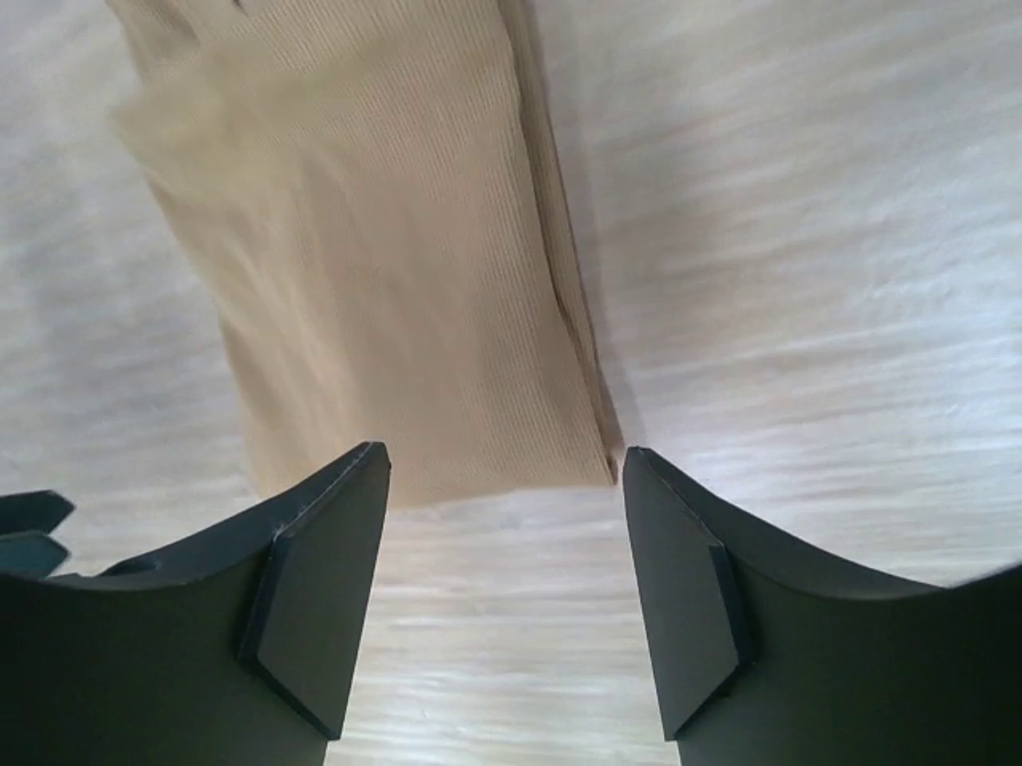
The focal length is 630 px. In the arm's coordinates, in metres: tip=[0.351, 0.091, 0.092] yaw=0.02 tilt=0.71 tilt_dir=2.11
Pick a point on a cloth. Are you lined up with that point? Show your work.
Cloth: at (345, 158)
Where the gripper would land if lowered vertically: (587, 382)
Gap right in the image ≈ -0.088 m
Gap up in the image ≈ 0.073 m
Image right, in the arm's axes = (cos(yaw), sin(yaw)) = (cos(0.02), sin(0.02)) = (1.000, 0.020)
Image up, in the arm's axes = (-sin(yaw), cos(yaw)) = (-0.020, 1.000)
Move = gap right × image right + gap up × image up = -0.088 × (1.000, 0.020) + 0.073 × (-0.020, 1.000) = (-0.089, 0.071) m
New position = tip + move = (0.351, 0.091) + (-0.089, 0.071) = (0.262, 0.162) m
Length of the move = √((-0.089)² + 0.071²) = 0.114 m
Lined up (within 0.02 m)? 0.114 ≥ 0.02, so no
